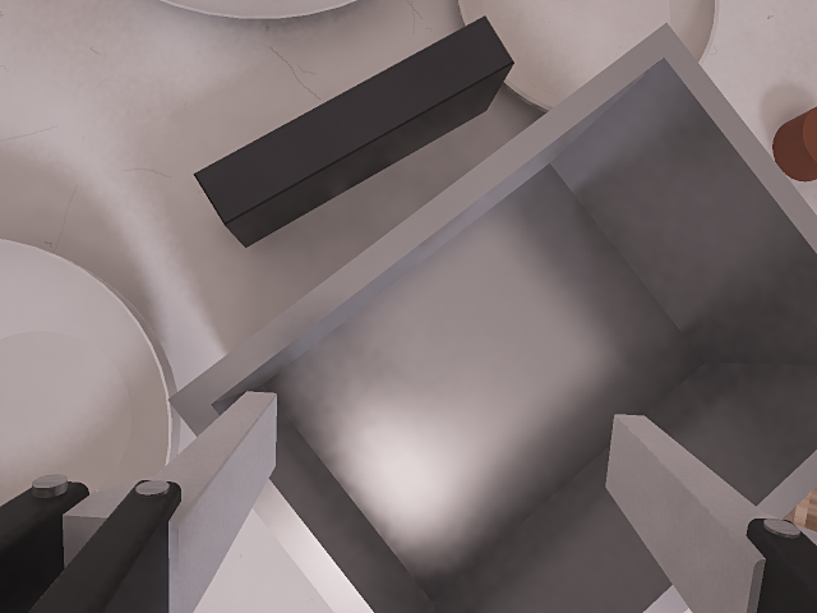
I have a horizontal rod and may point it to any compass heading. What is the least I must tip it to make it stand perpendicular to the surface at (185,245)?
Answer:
90°
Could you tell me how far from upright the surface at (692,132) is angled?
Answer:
0°
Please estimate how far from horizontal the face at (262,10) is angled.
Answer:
29°
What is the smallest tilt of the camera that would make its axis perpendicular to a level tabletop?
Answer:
8°
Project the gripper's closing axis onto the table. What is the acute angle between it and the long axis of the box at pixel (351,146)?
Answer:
35°
